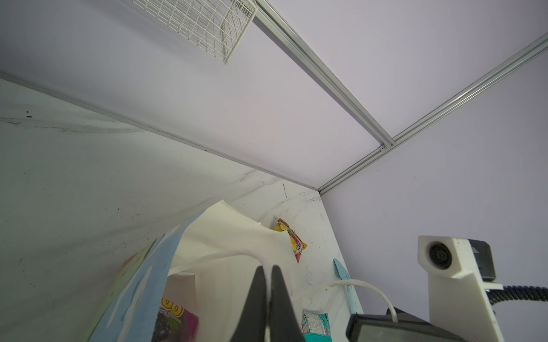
Query: I want to know how far the point at <124, 189> is from the camera. (Unit: cm) Number only.
Result: 40.4
Query: I want to know how far the point at <179, 206> is from the camera. (Unit: cm) Number only.
Result: 46.4
Query: I want to know how far the point at <320, 173> is from the camera. (Unit: cm) Number only.
Result: 93.7
Query: I want to know how far the point at <105, 42> is from the camera. (Unit: cm) Number only.
Result: 38.3
